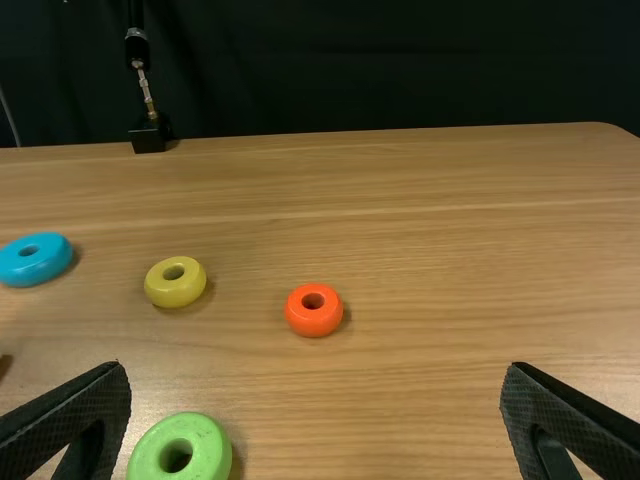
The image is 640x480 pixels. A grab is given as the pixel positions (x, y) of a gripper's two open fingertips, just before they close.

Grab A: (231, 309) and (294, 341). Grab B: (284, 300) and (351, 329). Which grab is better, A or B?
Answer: B

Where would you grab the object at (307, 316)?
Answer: [[271, 319], [357, 314]]

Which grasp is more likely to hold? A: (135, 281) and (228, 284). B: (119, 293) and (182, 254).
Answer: A

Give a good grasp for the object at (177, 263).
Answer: [[135, 302], [218, 274]]

